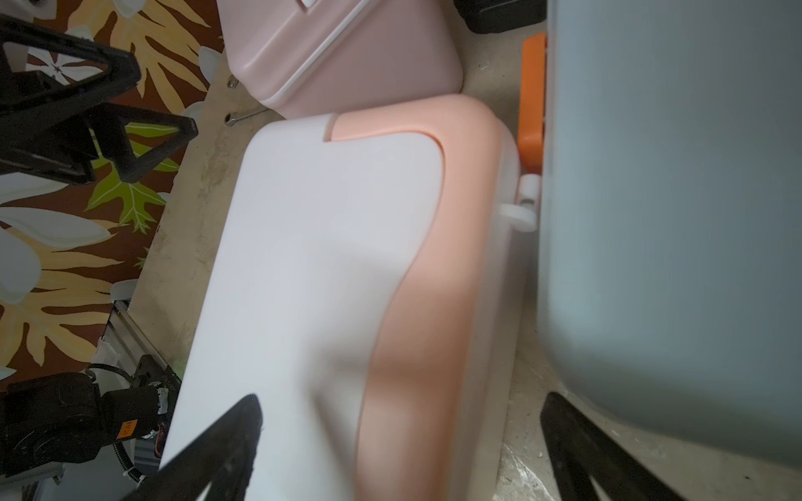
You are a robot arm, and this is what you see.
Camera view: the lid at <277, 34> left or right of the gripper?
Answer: left
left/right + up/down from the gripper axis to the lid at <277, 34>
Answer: left by 82 mm, then up by 124 mm
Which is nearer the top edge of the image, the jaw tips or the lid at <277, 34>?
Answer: the lid at <277, 34>
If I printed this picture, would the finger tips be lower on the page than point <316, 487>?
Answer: no
